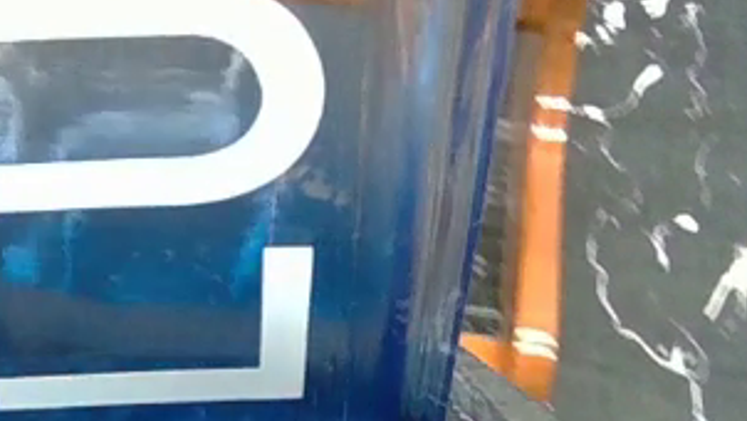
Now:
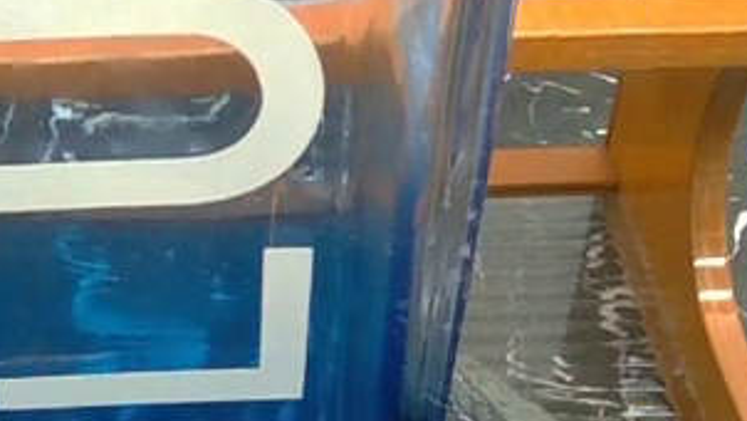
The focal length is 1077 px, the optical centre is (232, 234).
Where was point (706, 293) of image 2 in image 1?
[538, 129]
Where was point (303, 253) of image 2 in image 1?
moved
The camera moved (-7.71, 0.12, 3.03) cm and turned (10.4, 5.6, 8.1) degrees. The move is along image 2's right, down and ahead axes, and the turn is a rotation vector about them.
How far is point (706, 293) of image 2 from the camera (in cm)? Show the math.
Same point in image 1: (538, 129)
Lens distortion: small
Corrected for the turn = (538, 129) rotated by (-10.4, -5.6, -8.1) degrees = (422, 291)
Disparity in x = 422 - 706 = -284 px
Pixels from centre = 422 - 232 = 190 px
Depth = (focal length * move right - pixels from centre * move ahead) / disparity = (1077 * (-7.71) - 190 * 3.03) / (-284) = (-8303.67 - 575.7) / (-284) = -8879.37 / (-284) = 31.3 cm
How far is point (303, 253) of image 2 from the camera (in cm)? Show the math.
Same point in image 1: it moved, so can't triangulate
Estimated depth ≈ 9.2 cm
